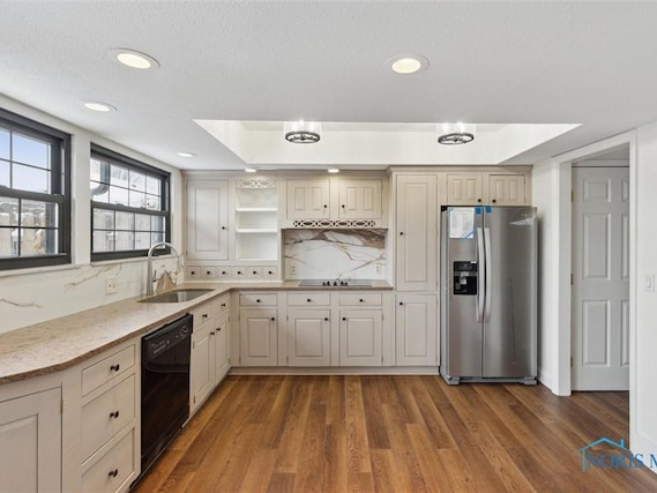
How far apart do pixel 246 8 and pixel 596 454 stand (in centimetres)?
316

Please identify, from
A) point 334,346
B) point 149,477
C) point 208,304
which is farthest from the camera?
point 334,346

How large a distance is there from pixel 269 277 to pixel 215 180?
1.26 meters

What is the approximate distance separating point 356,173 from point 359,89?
208 centimetres

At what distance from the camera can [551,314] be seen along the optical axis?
3093 millimetres

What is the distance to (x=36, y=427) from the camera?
1328mm

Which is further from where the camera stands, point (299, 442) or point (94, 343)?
point (299, 442)

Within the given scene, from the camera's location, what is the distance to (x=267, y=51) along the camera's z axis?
4.34 feet

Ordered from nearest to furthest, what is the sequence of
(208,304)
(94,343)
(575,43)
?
1. (575,43)
2. (94,343)
3. (208,304)

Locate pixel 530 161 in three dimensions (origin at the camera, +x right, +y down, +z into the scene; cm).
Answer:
(197, -83, 322)

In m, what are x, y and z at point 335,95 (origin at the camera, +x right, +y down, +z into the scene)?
(0.04, -0.78, 1.72)

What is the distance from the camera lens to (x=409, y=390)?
3111mm

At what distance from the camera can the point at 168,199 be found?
143 inches

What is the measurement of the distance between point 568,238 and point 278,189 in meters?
2.88

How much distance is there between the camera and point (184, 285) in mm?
3646

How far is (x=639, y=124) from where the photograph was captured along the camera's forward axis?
2.10 meters

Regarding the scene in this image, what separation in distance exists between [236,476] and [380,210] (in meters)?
2.71

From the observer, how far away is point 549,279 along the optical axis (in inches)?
123

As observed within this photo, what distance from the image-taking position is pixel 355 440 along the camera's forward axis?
2325mm

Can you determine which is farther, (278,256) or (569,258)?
(278,256)

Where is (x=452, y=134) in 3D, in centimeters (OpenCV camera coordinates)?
(97, -88, 260)

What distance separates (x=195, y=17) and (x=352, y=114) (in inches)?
41.6

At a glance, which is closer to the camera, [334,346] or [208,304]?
[208,304]
